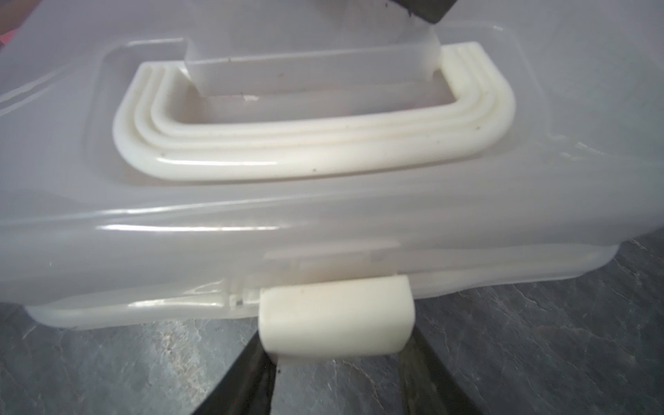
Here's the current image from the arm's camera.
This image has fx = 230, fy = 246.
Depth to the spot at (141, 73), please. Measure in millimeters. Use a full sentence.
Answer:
In camera coordinates, the spot at (141, 73) has a depth of 79 millimeters.
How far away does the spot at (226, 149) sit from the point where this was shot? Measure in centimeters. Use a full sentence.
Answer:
Seen from the camera, the spot at (226, 149) lies at a depth of 7.1 centimeters.
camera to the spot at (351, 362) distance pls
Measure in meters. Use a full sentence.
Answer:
The spot at (351, 362) lies at roughly 0.152 meters from the camera.
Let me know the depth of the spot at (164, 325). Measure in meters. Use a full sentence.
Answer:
From where the picture was taken, the spot at (164, 325) is about 0.164 meters away.
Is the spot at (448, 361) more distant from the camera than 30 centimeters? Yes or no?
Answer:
no
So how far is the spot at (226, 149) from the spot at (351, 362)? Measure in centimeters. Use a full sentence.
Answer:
The spot at (226, 149) and the spot at (351, 362) are 14.6 centimeters apart.
